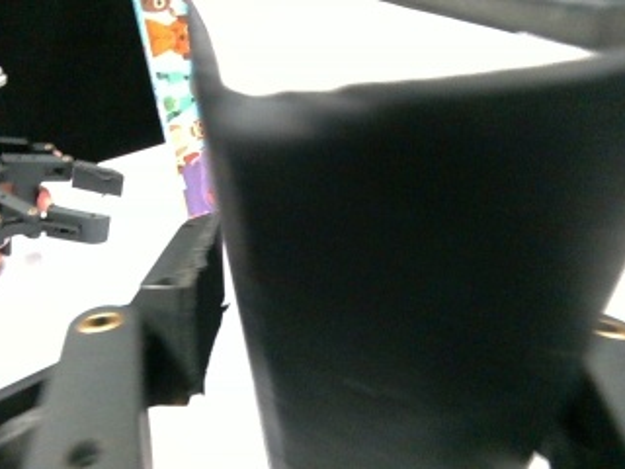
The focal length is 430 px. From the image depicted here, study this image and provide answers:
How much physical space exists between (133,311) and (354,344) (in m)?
0.043

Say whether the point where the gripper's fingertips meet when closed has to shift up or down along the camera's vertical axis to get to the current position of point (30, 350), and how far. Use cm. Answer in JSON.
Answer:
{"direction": "down", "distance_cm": 7.1}

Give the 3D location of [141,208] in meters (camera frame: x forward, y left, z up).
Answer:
(0.427, 0.175, 0.027)

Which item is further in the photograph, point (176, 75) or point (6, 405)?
point (176, 75)

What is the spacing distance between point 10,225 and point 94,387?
25.8 cm

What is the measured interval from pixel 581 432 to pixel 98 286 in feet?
1.109

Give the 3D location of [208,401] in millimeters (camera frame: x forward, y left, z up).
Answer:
(243, 61, -97)

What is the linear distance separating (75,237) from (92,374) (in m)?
0.270

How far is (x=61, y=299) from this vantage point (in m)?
0.315

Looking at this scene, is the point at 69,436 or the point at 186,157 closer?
the point at 69,436

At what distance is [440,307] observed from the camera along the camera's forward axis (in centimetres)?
4.9

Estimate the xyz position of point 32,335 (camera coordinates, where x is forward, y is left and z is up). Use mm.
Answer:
(285, 195, -70)

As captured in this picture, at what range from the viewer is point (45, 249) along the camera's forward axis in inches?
14.59

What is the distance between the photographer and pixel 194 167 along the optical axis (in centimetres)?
33.0

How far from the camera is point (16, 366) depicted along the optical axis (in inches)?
10.34

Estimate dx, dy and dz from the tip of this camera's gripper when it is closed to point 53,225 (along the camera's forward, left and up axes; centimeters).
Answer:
(16.7, 18.0, 1.3)

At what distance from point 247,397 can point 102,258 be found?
0.195m

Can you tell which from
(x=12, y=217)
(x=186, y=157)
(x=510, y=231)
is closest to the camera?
(x=510, y=231)

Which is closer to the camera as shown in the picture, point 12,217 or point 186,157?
point 12,217

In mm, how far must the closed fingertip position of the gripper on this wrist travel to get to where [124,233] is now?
330

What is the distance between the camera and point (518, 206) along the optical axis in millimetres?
42

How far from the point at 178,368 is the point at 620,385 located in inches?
2.68

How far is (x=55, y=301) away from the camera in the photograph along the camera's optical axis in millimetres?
313

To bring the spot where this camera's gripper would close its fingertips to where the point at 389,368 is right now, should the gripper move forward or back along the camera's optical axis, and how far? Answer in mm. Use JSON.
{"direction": "back", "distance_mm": 58}

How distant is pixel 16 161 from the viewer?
11.70 inches

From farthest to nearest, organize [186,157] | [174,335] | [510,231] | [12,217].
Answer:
[186,157] > [12,217] > [174,335] > [510,231]

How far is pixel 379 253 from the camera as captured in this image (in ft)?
0.150
